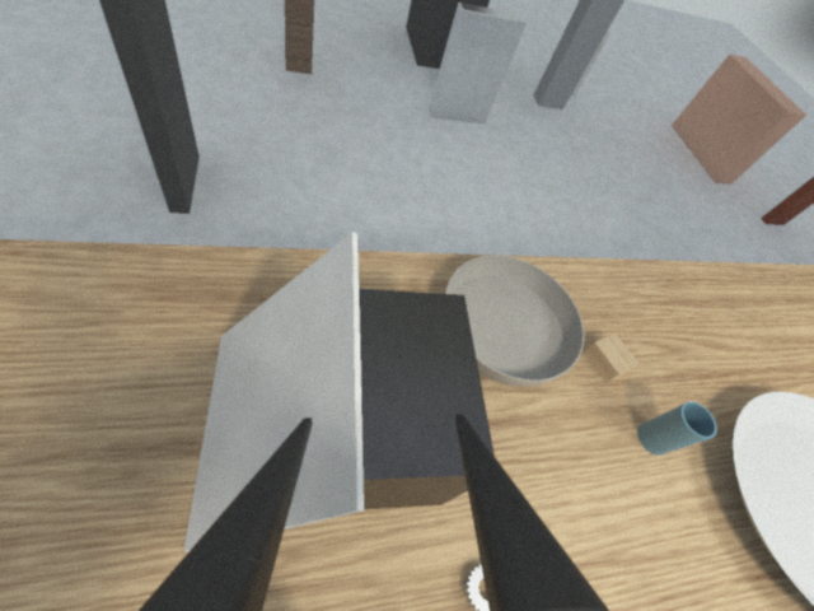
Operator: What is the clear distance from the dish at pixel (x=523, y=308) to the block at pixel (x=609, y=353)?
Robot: 0.7 in.
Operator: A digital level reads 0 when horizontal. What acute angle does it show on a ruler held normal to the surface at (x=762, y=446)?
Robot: 90°.
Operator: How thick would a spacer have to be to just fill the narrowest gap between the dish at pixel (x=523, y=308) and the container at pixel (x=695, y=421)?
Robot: 3.4 in.
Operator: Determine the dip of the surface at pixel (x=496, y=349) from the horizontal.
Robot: 0°.
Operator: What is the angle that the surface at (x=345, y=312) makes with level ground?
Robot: 56°.
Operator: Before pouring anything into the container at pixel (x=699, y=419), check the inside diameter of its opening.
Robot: 1.1 in.
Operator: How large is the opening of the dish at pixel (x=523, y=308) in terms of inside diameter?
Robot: 5.6 in.
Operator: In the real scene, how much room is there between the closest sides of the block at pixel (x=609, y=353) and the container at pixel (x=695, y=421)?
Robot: 1.9 in.
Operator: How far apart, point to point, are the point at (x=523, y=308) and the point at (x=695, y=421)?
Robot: 7.2 in.
